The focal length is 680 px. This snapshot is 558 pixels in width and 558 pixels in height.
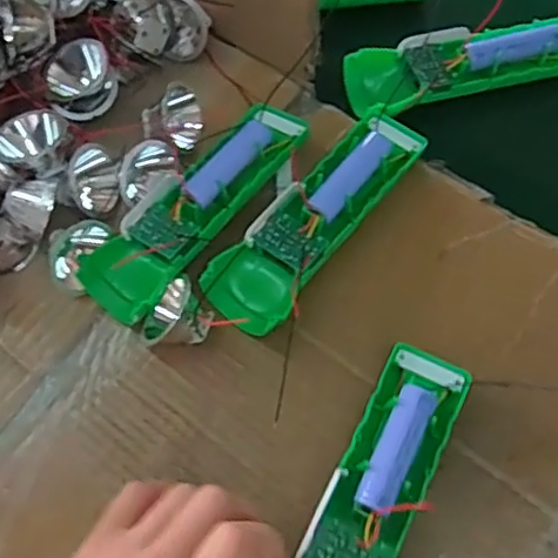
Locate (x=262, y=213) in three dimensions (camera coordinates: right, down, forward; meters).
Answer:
(-0.010, -0.038, 0.391)

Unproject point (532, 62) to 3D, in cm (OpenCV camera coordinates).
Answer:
(15.8, -13.5, 44.0)

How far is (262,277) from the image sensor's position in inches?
15.21

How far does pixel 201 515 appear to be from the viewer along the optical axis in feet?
0.888

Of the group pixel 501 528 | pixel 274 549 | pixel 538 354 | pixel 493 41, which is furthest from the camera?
pixel 493 41

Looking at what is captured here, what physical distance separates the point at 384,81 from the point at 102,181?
0.195m

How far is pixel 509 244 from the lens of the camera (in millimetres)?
397

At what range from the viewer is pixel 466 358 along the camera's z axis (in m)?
0.381

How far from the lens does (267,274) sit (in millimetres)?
386

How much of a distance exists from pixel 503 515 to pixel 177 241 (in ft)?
0.727

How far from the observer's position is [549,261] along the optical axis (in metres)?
0.394

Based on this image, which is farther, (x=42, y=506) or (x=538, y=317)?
(x=538, y=317)

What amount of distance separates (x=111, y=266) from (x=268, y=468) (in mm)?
141

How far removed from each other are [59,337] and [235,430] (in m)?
0.112

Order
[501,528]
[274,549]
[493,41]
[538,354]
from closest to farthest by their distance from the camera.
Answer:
[274,549], [501,528], [538,354], [493,41]

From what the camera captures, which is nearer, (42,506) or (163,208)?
(42,506)

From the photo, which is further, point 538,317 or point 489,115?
point 489,115

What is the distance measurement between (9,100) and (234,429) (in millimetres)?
239

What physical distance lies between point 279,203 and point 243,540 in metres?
0.196

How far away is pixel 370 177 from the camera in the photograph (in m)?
0.400

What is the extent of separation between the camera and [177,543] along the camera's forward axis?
0.867ft

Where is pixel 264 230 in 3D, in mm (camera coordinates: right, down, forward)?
(-9, -27, 389)

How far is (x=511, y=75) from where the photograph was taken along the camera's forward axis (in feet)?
1.444
